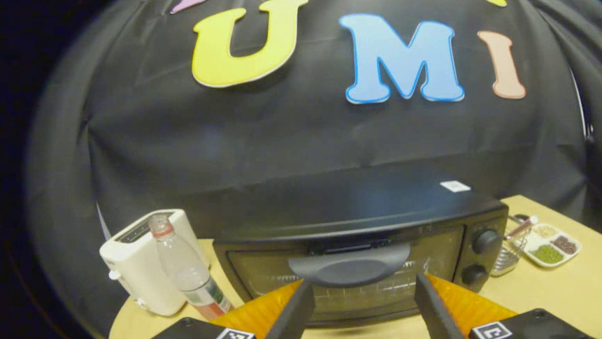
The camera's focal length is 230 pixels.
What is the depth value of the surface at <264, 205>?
30.8cm.
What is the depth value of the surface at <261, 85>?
54.1cm.
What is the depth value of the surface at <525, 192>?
50.8cm.
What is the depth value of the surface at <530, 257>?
21.7cm.
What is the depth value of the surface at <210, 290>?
26.4cm.
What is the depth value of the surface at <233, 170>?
58.5cm.
